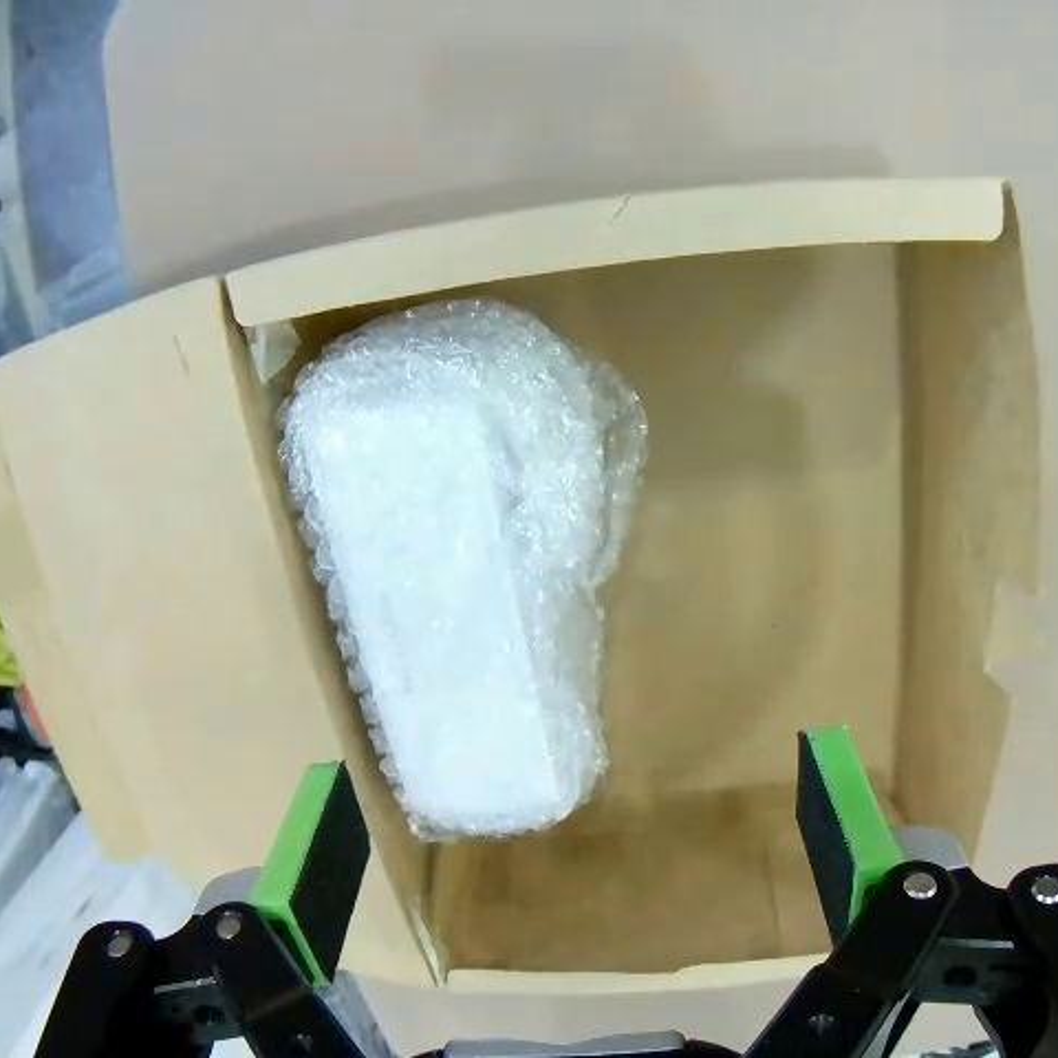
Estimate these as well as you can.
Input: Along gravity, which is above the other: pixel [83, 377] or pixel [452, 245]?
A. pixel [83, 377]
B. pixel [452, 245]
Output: B. pixel [452, 245]
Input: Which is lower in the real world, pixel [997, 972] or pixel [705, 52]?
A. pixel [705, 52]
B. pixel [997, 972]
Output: A. pixel [705, 52]
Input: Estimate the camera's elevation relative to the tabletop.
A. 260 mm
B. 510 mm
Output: A. 260 mm
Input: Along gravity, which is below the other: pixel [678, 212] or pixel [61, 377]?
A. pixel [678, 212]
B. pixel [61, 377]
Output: B. pixel [61, 377]
